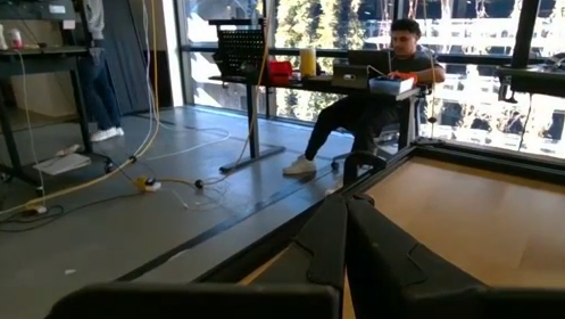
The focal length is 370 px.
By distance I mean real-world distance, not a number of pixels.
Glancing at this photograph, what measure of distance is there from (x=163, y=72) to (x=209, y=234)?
11.124ft

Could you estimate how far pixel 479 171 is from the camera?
0.68 metres

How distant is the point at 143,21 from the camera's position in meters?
4.60

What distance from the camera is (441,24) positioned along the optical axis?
307.4 centimetres

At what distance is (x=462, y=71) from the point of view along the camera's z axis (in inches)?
120.55

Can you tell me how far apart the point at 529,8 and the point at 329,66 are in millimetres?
1629

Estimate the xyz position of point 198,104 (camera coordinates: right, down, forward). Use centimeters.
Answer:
(-112.6, -75.0, 506.4)

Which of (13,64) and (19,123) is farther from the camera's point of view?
(19,123)

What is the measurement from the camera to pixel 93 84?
3.31 m

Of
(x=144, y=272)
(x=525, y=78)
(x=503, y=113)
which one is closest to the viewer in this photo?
(x=525, y=78)

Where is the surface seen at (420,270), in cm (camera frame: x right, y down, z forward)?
(2.4, 1.9, 6.2)

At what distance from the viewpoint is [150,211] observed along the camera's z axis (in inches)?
91.63

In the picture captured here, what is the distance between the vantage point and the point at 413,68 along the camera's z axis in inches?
94.66

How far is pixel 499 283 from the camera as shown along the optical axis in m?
0.38

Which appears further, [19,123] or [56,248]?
[19,123]

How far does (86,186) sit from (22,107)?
6.770 ft

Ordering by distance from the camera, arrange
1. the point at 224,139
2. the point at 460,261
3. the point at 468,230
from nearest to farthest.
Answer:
the point at 460,261, the point at 468,230, the point at 224,139

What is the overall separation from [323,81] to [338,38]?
1.70 m

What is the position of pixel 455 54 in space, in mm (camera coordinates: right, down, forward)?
(1504, -915, 3062)

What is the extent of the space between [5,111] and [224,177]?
1541 mm

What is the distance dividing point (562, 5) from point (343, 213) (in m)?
3.21

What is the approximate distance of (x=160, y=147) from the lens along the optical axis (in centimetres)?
347.9
